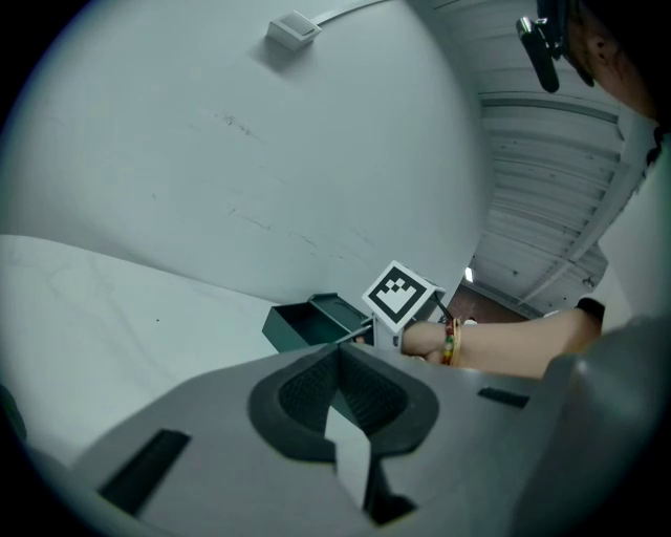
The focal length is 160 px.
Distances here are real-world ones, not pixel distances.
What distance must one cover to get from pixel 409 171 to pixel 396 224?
0.641ft

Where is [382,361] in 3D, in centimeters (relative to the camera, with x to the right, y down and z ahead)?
(2.6, 5.4, 8.1)

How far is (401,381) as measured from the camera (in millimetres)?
61

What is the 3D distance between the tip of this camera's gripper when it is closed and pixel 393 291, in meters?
0.091

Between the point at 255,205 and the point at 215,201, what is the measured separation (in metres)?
0.078

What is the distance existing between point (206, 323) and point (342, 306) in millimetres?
308

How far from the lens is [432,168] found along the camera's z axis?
1.747ft

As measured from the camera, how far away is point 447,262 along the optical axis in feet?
3.099

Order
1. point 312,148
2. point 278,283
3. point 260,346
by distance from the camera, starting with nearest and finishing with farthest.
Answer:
point 260,346 < point 312,148 < point 278,283

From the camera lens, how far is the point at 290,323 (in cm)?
32.2

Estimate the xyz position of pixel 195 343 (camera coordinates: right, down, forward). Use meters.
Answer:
(-0.190, 0.103, 0.159)

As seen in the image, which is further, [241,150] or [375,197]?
[375,197]

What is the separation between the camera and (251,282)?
0.342 metres

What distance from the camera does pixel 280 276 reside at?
1.237ft

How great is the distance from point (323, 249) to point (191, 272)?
31.3 cm

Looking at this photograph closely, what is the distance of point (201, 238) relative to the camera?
25.4cm

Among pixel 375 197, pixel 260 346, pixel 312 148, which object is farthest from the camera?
pixel 375 197

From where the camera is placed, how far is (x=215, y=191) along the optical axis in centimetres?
23.9

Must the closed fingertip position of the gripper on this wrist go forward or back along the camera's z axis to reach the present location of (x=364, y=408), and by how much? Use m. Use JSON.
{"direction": "back", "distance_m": 0.035}

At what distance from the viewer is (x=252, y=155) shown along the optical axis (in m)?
0.248

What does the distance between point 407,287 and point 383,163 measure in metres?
0.411

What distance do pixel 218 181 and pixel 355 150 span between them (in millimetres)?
326

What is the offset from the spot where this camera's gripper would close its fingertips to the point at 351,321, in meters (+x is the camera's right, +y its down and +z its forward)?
(0.027, 0.071, 0.242)

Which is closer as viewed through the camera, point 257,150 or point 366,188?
point 257,150

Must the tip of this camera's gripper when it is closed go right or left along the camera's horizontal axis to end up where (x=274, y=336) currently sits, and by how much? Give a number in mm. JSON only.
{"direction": "left", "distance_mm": 112}

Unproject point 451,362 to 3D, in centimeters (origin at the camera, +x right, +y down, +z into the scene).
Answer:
(12.2, 10.1, 13.1)

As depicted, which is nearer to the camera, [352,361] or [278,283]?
[352,361]
